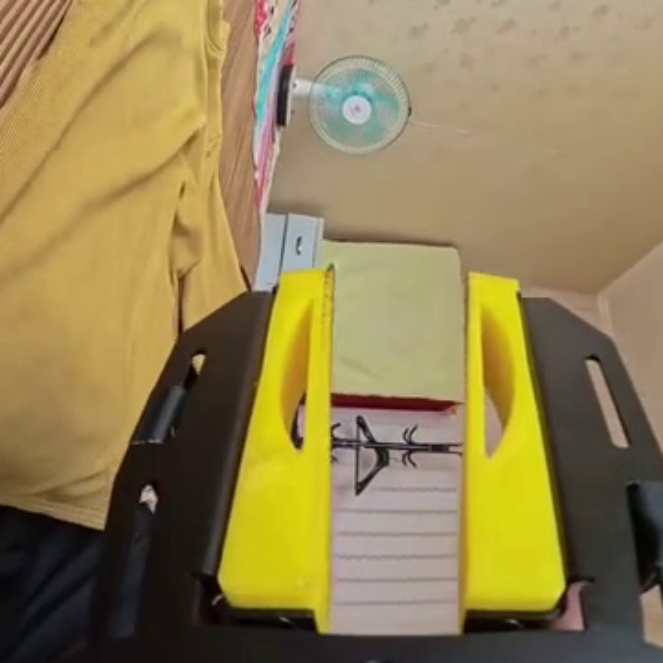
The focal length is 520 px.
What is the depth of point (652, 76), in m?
3.061
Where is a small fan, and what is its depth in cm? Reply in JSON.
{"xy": [359, 105], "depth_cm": 274.7}
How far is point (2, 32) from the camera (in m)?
0.252
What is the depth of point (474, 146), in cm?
368.5
